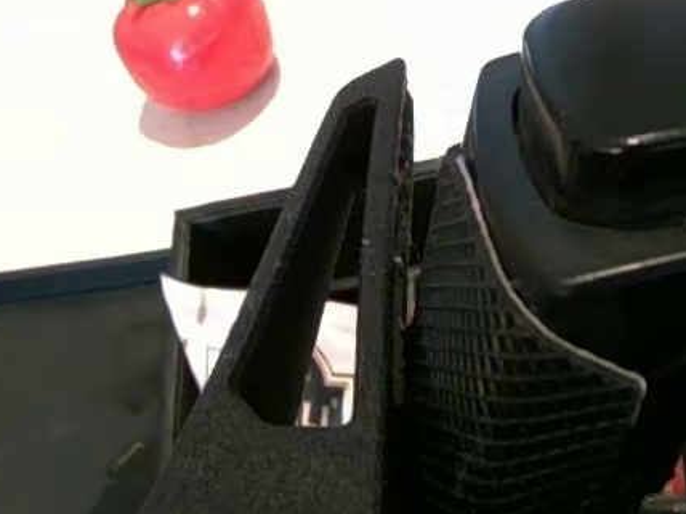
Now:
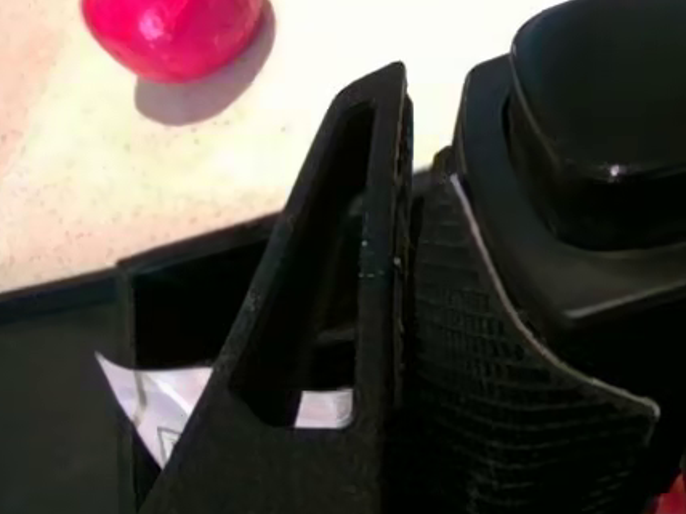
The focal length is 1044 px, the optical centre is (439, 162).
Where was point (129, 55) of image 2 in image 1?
[152, 76]
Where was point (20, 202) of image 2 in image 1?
[13, 203]
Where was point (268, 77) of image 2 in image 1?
[273, 115]
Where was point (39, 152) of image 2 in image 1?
[34, 162]
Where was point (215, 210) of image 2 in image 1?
hidden
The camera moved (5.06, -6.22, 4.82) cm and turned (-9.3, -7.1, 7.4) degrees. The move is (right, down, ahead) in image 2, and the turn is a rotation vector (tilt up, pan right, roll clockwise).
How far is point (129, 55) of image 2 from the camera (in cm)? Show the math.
Same point in image 1: (152, 76)
Lens distortion: small
With the camera's turn undone = (152, 76) rotated by (9.3, 7.1, -7.4) degrees = (263, -64)
Disparity in x = 263 - 129 = 134 px
Pixels from centre = 263 - 439 = -176 px
Depth = (focal length * move right - pixels from centre * move ahead) / disparity = (1044 * 5.06 - (-176) * 4.82) / 134 = (5282.64 - (-848.32)) / 134 = 6130.96 / 134 = 45.8 cm
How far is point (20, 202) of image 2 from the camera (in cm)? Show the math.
Same point in image 1: (13, 203)
Lens distortion: small
With the camera's turn undone = (13, 203) rotated by (9.3, 7.1, -7.4) degrees = (154, 79)
Disparity in x = 154 - 20 = 134 px
Pixels from centre = 154 - 439 = -285 px
Depth = (focal length * move right - pixels from centre * move ahead) / disparity = (1044 * 5.06 - (-285) * 4.82) / 134 = (5282.64 - (-1373.7)) / 134 = 6656.34 / 134 = 49.7 cm
